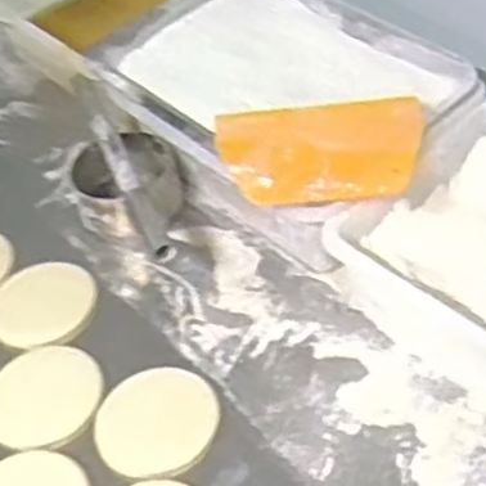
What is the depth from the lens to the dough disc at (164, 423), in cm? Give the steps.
Edges: (93, 420), (220, 420)
Physical size across the view ~ 10.6 cm
Size in pixels = 220 - 93 = 127 px
Focal length ~ 880 px
Distance from the camera = focal length * physical size / size in pixels = 880 * 10.6 / 127 = 73.4 cm
